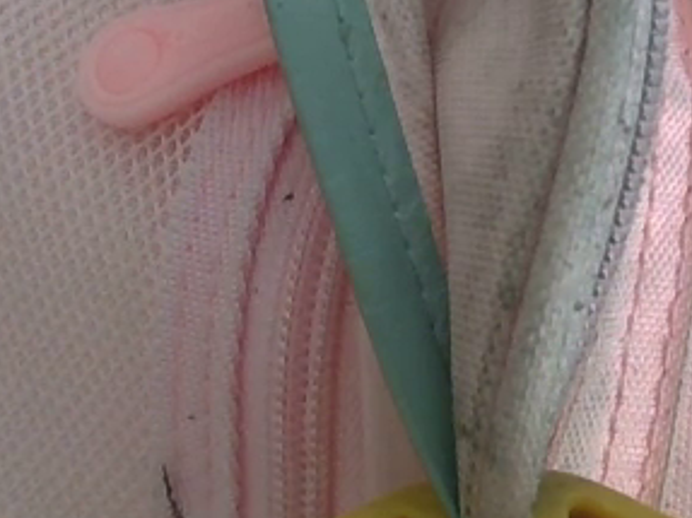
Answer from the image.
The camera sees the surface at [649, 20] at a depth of 3.2 inches.
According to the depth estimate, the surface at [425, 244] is 3.6 inches from the camera.
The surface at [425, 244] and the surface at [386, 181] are 0.3 inches apart.
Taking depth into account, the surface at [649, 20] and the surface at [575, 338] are 1.2 inches apart.
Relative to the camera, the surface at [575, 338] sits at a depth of 3.1 inches.
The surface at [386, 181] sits 3.6 inches from the camera.
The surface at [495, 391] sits 3.1 inches from the camera.
